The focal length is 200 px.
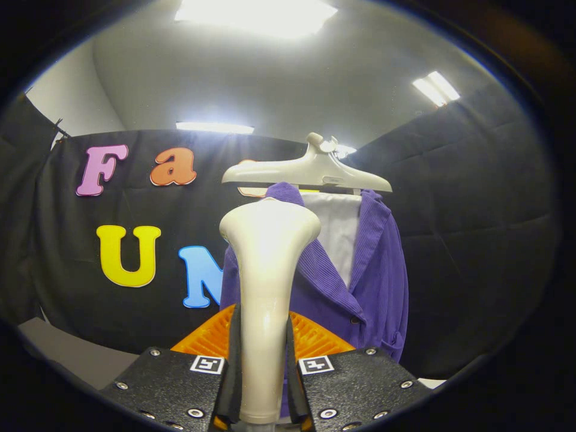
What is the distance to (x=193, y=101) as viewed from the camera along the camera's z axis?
1.753 meters

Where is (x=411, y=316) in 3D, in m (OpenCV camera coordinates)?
(0.544, 0.466, 0.598)

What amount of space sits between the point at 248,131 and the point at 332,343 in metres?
3.112

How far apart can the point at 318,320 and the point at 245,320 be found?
0.218 meters

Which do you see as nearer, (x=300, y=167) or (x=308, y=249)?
(x=308, y=249)

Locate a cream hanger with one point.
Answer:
(308,171)

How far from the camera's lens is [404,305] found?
34.2 cm

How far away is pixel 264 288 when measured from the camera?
12.0 centimetres

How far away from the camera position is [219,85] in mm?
1559

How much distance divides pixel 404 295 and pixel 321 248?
26.0 cm

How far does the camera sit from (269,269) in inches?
4.98

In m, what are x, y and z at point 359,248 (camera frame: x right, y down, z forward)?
(0.125, 0.063, 0.323)

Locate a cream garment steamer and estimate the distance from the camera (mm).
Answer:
(265, 282), 122 mm

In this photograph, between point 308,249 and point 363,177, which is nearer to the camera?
point 308,249

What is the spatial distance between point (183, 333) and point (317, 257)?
2.414ft

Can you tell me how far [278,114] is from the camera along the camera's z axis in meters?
2.321

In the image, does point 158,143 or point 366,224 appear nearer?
point 366,224

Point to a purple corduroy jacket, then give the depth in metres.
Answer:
(374, 270), 0.322 metres

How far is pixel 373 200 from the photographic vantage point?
356 mm

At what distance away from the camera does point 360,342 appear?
0.898ft

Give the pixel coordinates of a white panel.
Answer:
(338, 231)
